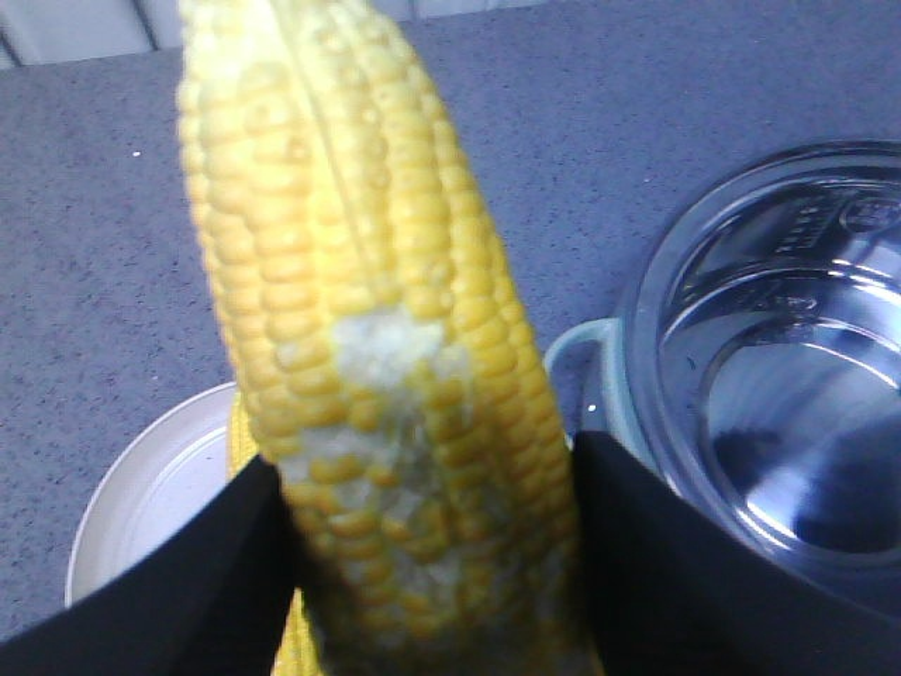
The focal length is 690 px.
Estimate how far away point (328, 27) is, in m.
0.091
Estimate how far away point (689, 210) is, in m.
0.324
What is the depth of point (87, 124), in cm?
55.1
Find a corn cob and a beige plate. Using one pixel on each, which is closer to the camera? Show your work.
Corn cob: at (376, 334), depth ≈ 8.7 cm
Beige plate: at (171, 471), depth ≈ 40.5 cm
Comparison: 8.7 < 40.5
Answer: corn cob
